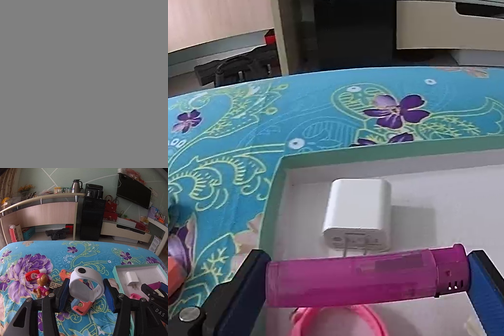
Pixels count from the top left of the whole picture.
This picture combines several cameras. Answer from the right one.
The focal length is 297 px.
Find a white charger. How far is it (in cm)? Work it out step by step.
Position in the image: (360, 216)
Opposite edges: (324, 216), (390, 216)
Span in pixels = 390 − 324 = 66 px
Real span ≈ 4.1 cm
Depth = focal length × real span ÷ span in pixels = 297 × 4.1 ÷ 66 = 18.4 cm
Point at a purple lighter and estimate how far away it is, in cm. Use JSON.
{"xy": [367, 276], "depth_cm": 10.6}
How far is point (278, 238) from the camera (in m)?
0.197
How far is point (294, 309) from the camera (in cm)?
16.5
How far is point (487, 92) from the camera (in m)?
0.322
